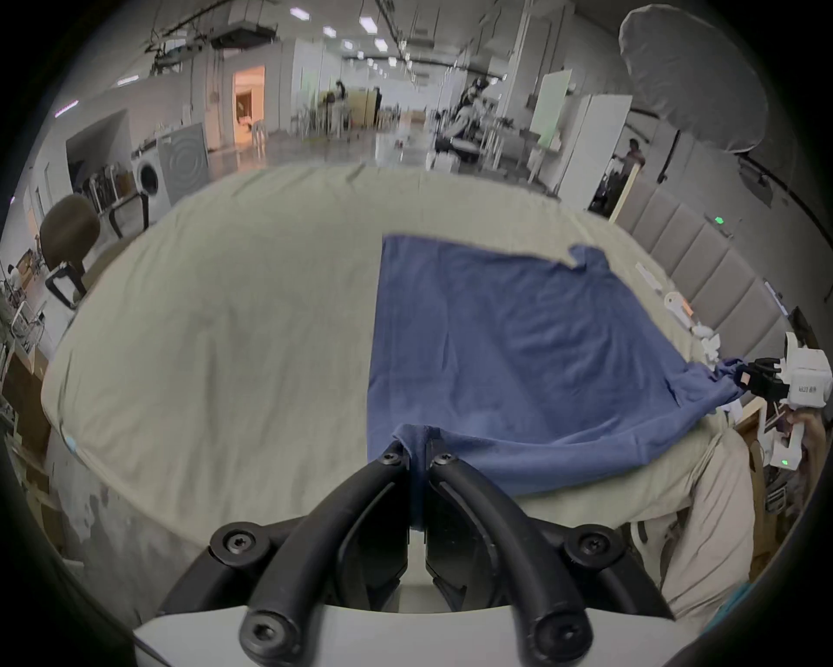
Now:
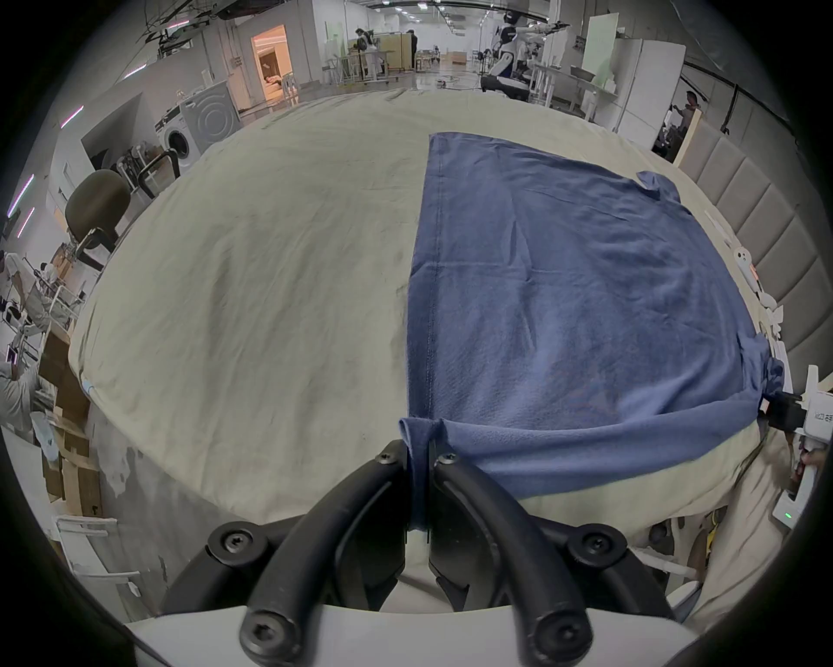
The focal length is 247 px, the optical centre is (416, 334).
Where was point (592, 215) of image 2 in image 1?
[516, 312]
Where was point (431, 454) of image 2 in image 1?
on the gripper
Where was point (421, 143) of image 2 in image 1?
[375, 246]
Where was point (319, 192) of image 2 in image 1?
[289, 297]
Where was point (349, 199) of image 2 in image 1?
[315, 309]
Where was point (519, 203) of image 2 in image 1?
[453, 312]
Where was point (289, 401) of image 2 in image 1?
[287, 483]
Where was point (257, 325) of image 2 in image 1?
[251, 422]
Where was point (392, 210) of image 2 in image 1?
[351, 324]
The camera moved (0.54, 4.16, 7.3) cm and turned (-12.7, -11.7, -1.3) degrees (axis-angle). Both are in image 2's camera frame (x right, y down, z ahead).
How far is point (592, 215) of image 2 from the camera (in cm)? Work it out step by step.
In image 1: (516, 312)
Lens distortion: too large to triangulate
Depth ≈ 23.0 cm
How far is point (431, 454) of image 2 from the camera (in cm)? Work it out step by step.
In image 1: it moves with the camera, so can't triangulate
Depth ≈ 9.1 cm
